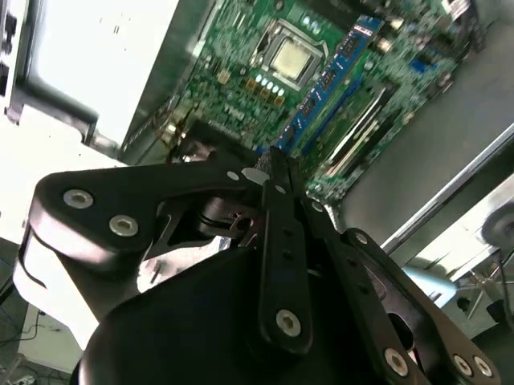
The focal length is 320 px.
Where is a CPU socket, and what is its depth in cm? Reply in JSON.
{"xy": [286, 52], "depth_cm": 33.6}
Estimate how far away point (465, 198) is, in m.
0.24
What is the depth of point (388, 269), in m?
0.11
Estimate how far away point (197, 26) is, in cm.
30.6
